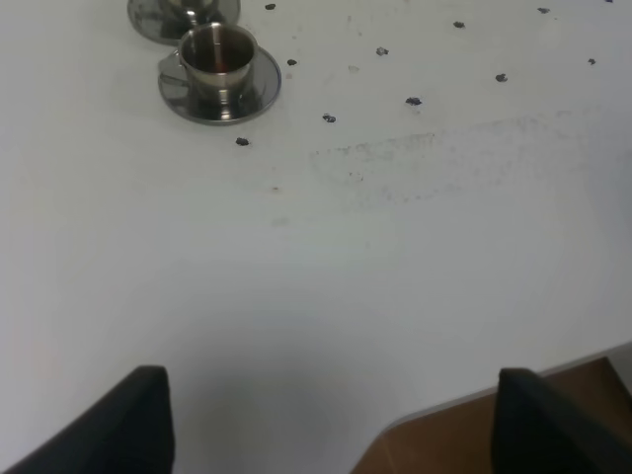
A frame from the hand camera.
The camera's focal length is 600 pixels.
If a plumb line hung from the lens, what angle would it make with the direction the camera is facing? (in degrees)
33 degrees.

